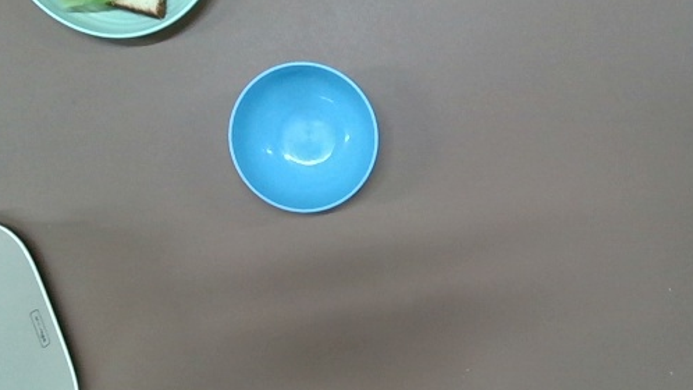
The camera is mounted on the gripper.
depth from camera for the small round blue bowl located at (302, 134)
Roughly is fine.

Approximately 0.52 m.

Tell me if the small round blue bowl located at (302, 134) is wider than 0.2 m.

no

